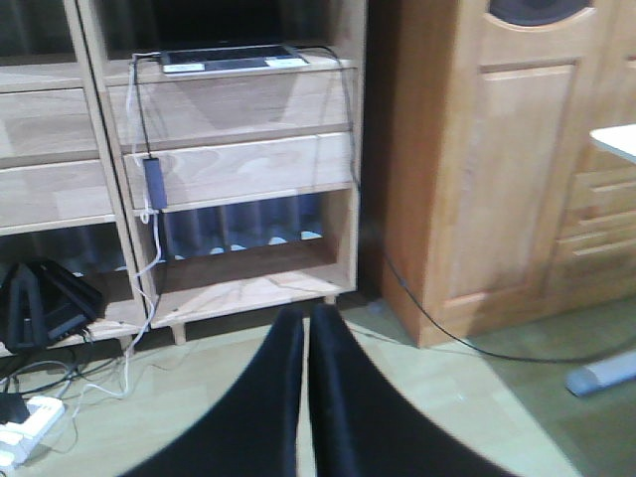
Q: In terms of distance from the camera, by what margin does the surface at 482,297 exceed the surface at 85,463 (m)?
A: 0.3 metres more distance.
Q: Length of the straight line joining the surface at 333,361 and the surface at 85,463 (m)?
A: 1.2 metres
Q: Need the closer of the surface at 333,361 and the surface at 29,142 to the camera.
A: The surface at 333,361, by the look of it.
Q: Depth comparison between the surface at 273,223 and the surface at 496,297: which is farther?
A: The surface at 273,223 is the more distant one.
Q: What depth would a depth sensor at the camera report for the surface at 293,263 (m)?
A: Close to 1.5 metres.
Q: What distance separates the surface at 29,142 from the surface at 496,297 (m)?
A: About 1.2 metres apart.
